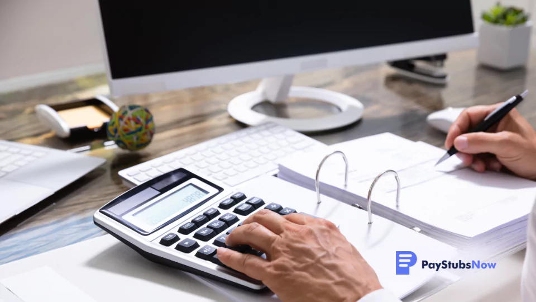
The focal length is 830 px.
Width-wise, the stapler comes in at 41 mm.
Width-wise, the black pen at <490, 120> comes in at 13 mm.
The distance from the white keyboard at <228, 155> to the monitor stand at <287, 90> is 254 mm.
